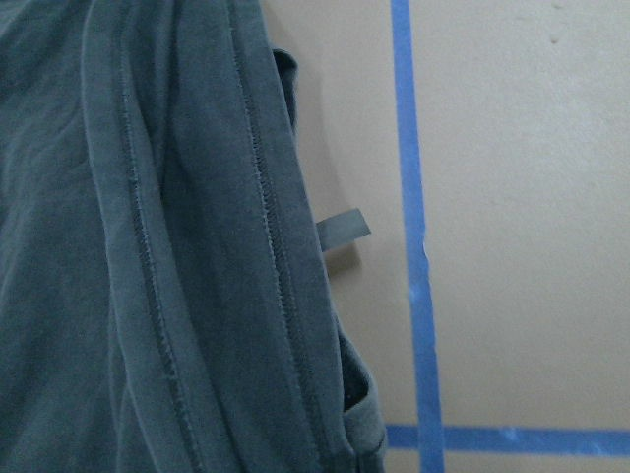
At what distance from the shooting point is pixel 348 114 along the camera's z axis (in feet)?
0.794

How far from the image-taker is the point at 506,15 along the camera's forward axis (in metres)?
0.237

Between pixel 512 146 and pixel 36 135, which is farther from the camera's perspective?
pixel 36 135

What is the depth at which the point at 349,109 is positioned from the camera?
24.3 centimetres

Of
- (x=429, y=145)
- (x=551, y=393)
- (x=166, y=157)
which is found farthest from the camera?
(x=429, y=145)

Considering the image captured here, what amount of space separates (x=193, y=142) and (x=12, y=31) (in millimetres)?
154

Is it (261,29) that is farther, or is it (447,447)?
(261,29)

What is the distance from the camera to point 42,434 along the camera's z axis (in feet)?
0.626

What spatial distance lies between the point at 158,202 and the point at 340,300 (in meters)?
0.092

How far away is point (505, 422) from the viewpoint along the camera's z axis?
181mm

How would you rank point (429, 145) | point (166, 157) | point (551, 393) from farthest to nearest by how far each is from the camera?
1. point (429, 145)
2. point (166, 157)
3. point (551, 393)

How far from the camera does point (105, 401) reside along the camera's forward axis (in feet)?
0.623

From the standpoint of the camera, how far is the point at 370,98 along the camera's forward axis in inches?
9.51

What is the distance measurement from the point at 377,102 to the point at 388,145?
0.085 ft

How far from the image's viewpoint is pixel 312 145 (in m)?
0.242

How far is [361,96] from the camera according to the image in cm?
24.3

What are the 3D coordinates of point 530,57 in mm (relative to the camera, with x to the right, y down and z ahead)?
(106, -88, 226)

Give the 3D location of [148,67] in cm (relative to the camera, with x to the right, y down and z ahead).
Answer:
(-8.0, -8.0, 21.6)

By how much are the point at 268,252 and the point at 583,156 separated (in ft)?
0.488

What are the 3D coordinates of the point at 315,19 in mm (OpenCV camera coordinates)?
(0, -126, 267)

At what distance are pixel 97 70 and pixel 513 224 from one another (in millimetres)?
206

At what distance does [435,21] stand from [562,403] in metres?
0.197
